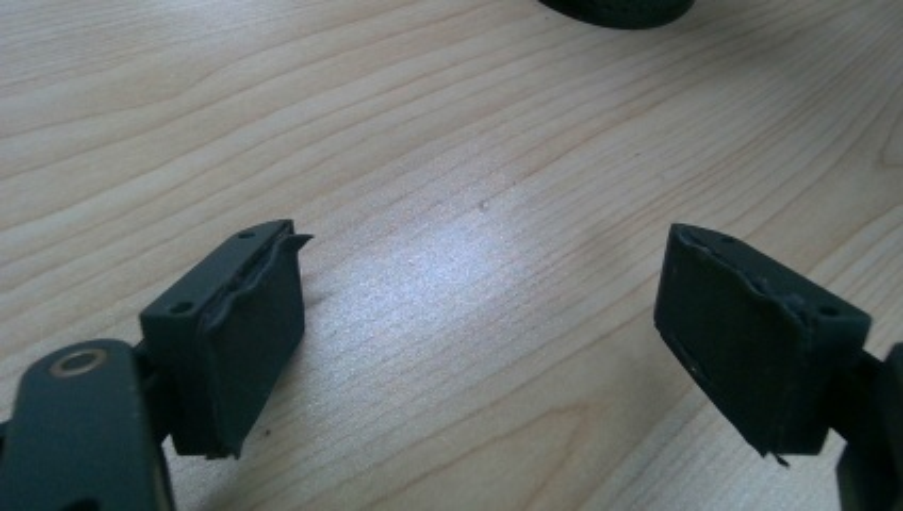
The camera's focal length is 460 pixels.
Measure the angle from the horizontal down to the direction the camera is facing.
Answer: about 63°
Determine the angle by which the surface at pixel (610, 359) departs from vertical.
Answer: about 90°
